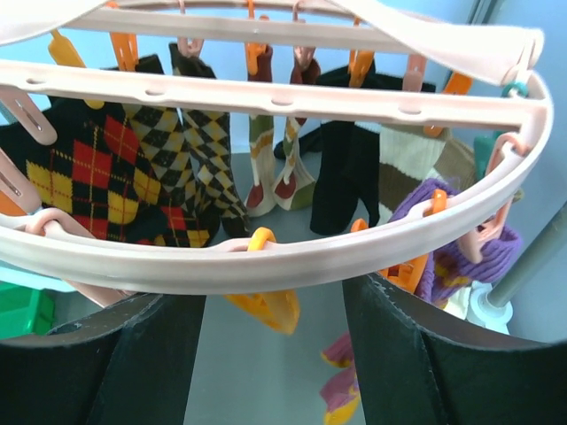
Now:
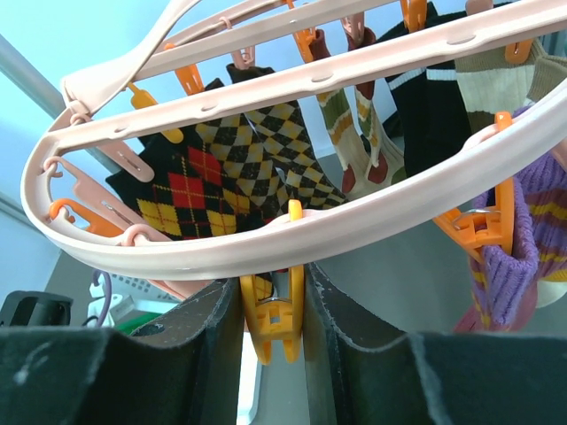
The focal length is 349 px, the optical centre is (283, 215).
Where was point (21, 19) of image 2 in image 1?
out of view
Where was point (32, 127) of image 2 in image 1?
out of view
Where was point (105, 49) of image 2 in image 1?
out of view
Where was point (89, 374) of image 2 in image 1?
on the gripper
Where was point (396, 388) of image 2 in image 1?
on the gripper
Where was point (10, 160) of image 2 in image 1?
out of view
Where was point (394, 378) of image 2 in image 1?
on the gripper
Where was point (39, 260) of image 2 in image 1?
out of view
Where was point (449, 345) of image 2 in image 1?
on the gripper
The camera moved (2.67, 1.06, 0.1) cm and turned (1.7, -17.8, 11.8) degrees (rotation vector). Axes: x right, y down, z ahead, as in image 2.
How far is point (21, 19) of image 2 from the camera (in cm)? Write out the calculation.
Match in image 1: out of view, so can't triangulate
Depth ≈ 54.2 cm
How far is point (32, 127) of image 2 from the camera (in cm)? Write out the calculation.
Match in image 1: out of view, so can't triangulate
Depth ≈ 69.9 cm
